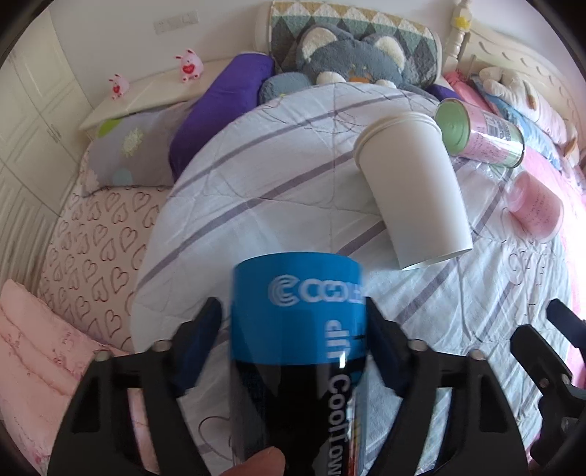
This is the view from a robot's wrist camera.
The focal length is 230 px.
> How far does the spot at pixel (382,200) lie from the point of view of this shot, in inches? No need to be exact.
~5 in.
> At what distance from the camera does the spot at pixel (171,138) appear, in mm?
~632 mm.
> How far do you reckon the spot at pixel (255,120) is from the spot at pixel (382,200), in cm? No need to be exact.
~16 cm.
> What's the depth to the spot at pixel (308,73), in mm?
~593 mm.
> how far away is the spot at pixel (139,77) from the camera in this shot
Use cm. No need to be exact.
~85 cm.
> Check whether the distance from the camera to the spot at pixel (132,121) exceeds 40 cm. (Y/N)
Y.
